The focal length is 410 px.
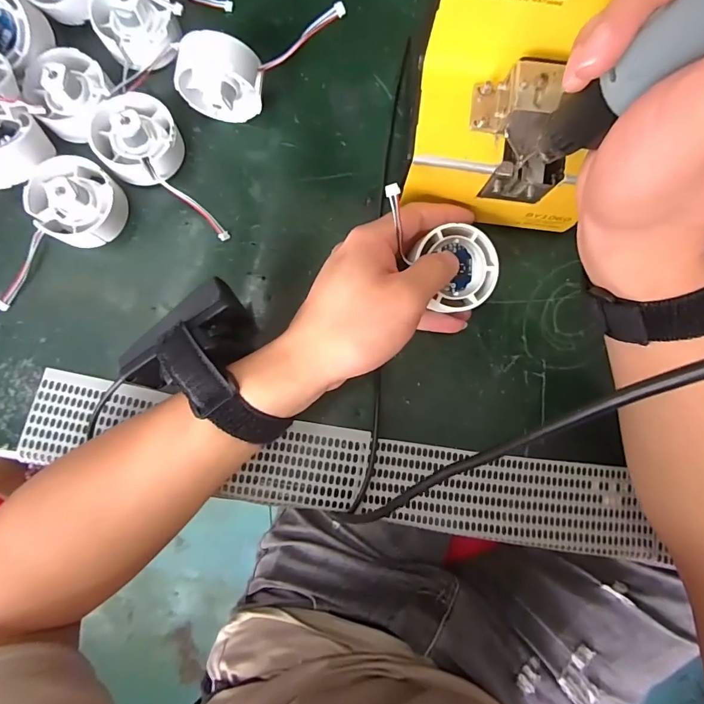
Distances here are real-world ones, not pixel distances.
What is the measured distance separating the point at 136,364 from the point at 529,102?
23.8cm

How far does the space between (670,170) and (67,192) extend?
314 millimetres

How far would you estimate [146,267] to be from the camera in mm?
291

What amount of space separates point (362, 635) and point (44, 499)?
31.0cm

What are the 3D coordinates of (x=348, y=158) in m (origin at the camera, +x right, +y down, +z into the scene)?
(-0.003, -0.142, 0.296)

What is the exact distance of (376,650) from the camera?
0.379 meters

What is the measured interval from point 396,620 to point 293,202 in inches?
14.74

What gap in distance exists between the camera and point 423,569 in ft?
1.455

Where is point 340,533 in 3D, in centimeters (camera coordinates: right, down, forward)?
(-1.1, 18.7, 43.6)

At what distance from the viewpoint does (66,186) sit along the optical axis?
26.2 centimetres

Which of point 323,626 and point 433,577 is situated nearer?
point 323,626

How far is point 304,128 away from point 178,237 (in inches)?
4.66

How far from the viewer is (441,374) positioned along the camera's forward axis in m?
0.285

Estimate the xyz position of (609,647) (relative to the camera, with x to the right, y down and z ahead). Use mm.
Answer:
(255, 291, 415)

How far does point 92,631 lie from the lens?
39.06 inches

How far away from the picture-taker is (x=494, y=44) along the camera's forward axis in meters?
0.209

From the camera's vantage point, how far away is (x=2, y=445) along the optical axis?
277 millimetres

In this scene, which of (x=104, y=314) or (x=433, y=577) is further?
(x=433, y=577)

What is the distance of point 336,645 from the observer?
38.2cm

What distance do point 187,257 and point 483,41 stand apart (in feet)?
0.732

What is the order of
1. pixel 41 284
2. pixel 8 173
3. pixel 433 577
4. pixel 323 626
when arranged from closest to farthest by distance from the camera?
pixel 8 173
pixel 41 284
pixel 323 626
pixel 433 577

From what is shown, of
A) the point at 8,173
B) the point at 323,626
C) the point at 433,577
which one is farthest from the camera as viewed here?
the point at 433,577
